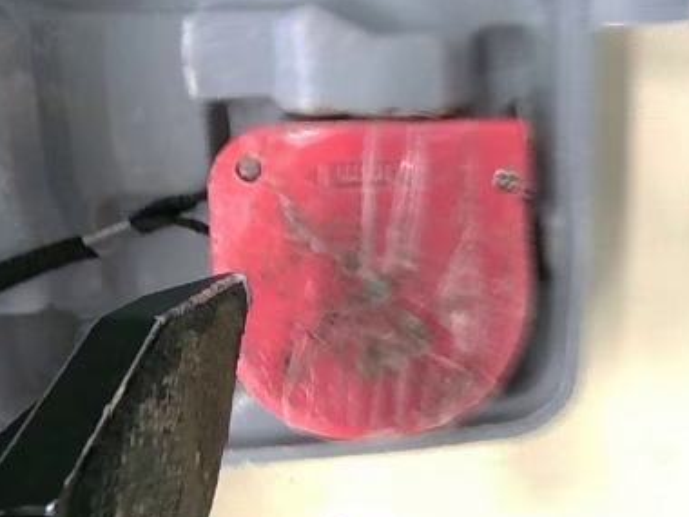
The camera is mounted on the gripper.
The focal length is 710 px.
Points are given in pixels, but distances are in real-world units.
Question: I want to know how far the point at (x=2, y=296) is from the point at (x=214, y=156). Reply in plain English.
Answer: Estimated: 5 cm.

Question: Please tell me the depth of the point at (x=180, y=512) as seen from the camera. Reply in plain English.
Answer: Looks like 8 cm.

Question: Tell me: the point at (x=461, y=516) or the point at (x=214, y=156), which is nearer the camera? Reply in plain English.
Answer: The point at (x=214, y=156).

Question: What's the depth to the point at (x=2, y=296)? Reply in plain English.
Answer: Approximately 14 cm.

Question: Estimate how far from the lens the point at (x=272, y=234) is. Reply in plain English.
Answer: I'd say 13 cm.

